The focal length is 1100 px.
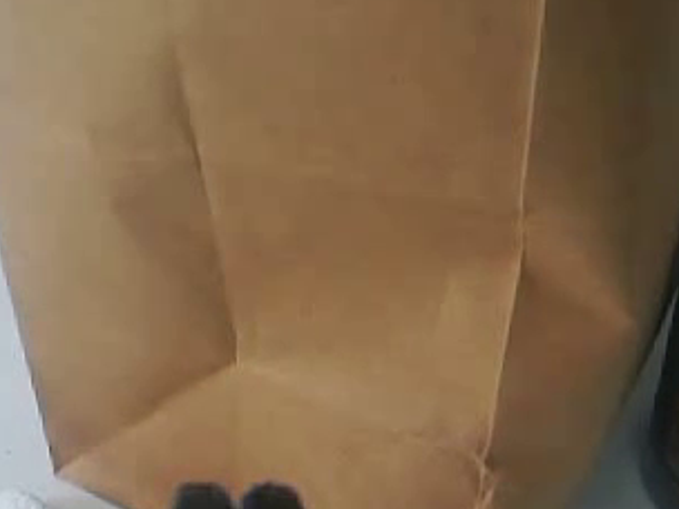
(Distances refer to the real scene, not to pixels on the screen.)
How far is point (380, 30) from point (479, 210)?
0.037 metres

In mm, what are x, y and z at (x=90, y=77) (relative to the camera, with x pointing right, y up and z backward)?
(-49, 35, -212)

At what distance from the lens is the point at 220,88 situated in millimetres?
202

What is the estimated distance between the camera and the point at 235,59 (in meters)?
0.196

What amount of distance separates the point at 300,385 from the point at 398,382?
26 millimetres

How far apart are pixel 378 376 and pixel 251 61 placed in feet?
0.244

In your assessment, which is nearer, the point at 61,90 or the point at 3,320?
the point at 61,90

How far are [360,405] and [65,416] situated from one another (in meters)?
0.095

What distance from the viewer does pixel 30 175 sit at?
0.779 feet

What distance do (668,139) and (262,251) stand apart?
0.264 ft

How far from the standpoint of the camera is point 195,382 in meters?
0.263

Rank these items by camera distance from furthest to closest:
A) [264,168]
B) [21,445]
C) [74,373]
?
[21,445]
[74,373]
[264,168]

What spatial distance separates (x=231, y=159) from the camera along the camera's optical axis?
21.2cm

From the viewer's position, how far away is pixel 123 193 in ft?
0.749

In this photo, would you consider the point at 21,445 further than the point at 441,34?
Yes

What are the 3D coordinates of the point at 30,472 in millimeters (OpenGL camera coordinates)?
(-97, -68, -336)

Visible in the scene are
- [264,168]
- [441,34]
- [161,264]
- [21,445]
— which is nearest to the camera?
[441,34]

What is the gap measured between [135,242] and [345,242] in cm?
5.1

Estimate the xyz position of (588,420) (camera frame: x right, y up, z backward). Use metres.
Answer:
(0.052, -0.035, -0.239)

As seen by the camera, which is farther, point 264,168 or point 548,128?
point 264,168

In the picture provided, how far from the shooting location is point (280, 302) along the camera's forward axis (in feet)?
0.763

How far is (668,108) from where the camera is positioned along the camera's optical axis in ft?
0.685

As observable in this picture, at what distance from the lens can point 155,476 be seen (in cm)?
29.2
